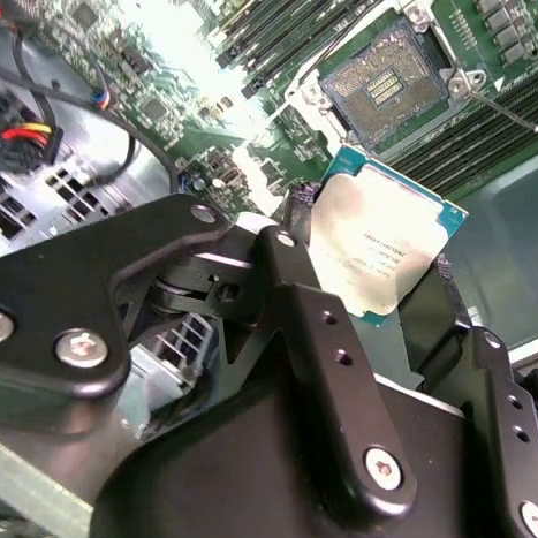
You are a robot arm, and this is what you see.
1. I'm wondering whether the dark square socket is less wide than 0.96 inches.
no
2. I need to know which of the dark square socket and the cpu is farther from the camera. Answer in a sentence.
Of the dark square socket and the cpu, the one sitting further away is the dark square socket.
